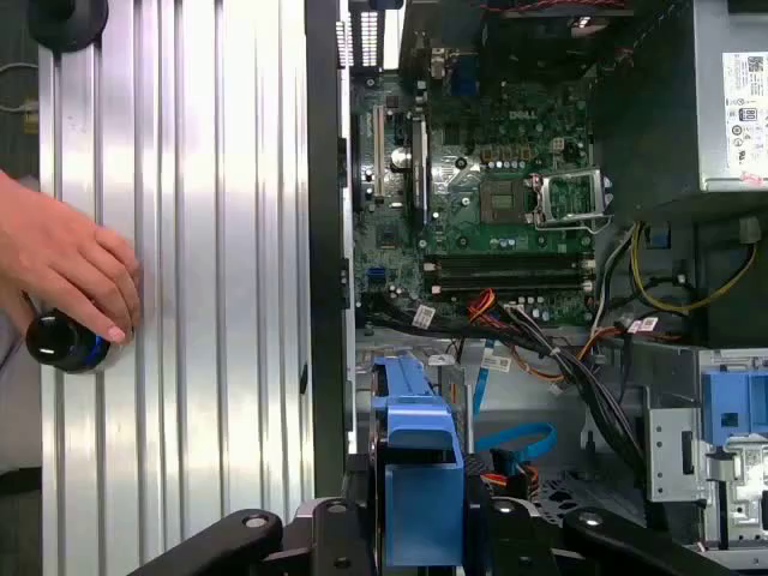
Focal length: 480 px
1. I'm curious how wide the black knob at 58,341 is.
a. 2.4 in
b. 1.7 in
b.
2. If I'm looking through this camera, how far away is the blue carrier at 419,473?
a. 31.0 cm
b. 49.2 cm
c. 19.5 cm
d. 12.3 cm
d.
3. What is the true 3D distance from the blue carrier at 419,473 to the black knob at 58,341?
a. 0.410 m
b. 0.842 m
a.
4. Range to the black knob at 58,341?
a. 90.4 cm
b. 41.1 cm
b.
